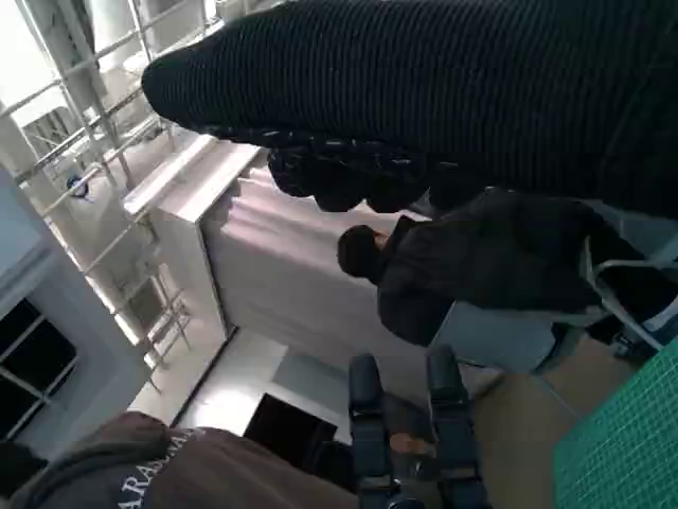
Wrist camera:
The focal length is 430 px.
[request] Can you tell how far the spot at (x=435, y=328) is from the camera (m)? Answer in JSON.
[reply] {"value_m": 1.42}
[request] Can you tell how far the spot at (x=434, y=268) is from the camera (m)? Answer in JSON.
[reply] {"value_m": 1.33}
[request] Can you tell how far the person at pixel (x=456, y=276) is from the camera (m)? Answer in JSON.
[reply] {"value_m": 1.27}
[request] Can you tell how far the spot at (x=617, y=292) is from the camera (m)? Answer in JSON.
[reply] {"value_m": 1.53}
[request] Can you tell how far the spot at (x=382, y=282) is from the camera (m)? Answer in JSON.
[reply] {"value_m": 1.54}
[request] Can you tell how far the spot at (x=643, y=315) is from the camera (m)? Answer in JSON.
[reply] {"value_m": 1.50}
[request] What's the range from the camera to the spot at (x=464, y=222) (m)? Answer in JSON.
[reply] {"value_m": 1.32}
